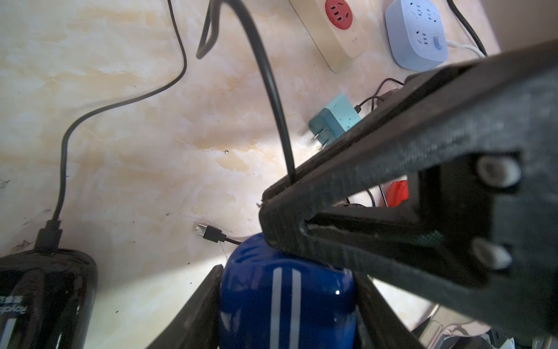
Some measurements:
Q: The loose USB plug at (208, 233) — depth? No need to be exact. Reply in plain English.
A: 16 cm.
Q: Next: the teal charger at (331, 121) or the blue shaver at (284, 305), which is closer to the camera? Reply in plain English.
A: The blue shaver sits closer.
Q: Which lies at the greater depth: the spot at pixel (198, 310) or the spot at pixel (137, 123)? Reply in plain English.
A: the spot at pixel (137, 123)
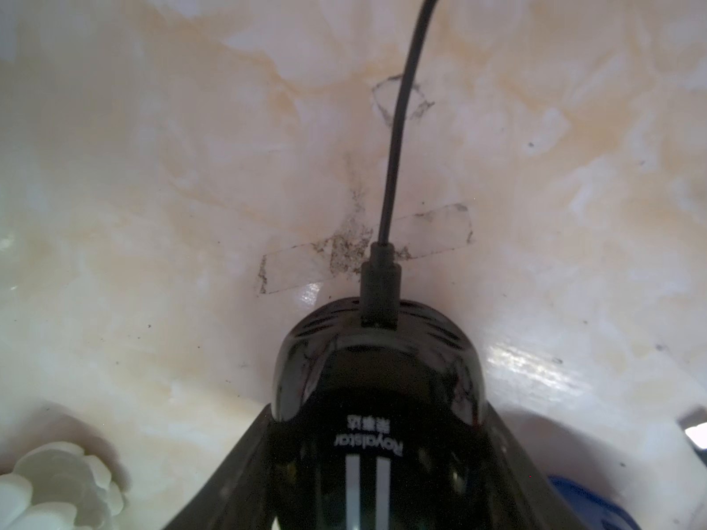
Q: The spot at pixel (628, 129) — depth? No need to be exact. Reply in plain English.
A: 7 cm.
Q: Next: the spot at pixel (452, 467) or the spot at pixel (43, 201), which is closer to the camera? Reply in plain English.
A: The spot at pixel (452, 467) sits closer.
Q: Which lies at the greater depth: the spot at pixel (434, 104) or the spot at pixel (139, 380)? Reply in plain English.
A: the spot at pixel (139, 380)
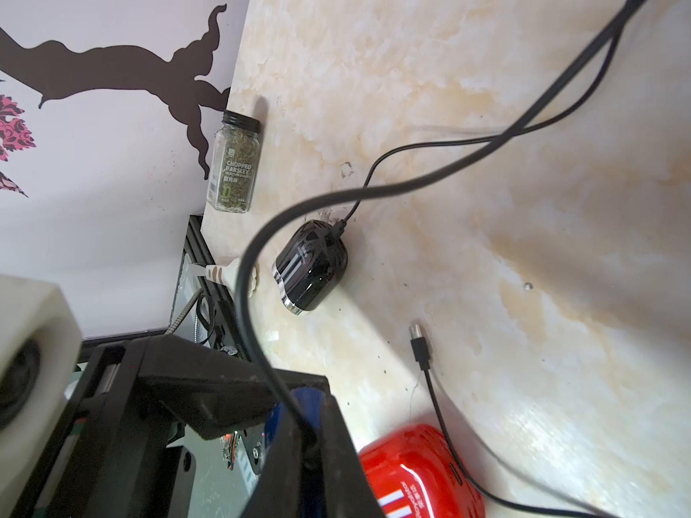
Q: The spot at pixel (645, 497) — depth? No need to be exact. Reply in plain English.
A: 13 cm.
Q: Next: the spot at pixel (177, 341) or the red shaver at (415, 475), which is closer to the camera? Reply in plain English.
A: The spot at pixel (177, 341) sits closer.
Q: Which lies at the greater depth: the spot at pixel (341, 143) or the spot at pixel (629, 143)? Reply in plain English.
A: the spot at pixel (341, 143)
